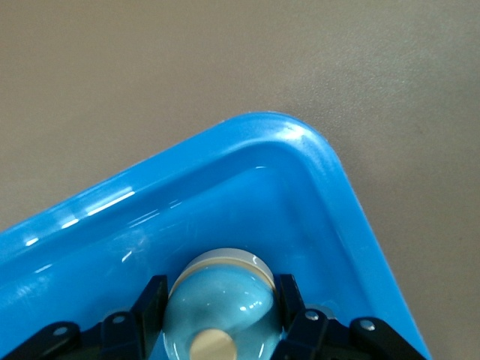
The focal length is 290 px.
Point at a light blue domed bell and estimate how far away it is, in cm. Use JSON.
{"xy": [221, 289], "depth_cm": 12.7}
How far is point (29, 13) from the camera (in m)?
0.17
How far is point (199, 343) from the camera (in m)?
0.12
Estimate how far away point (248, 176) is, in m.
0.16
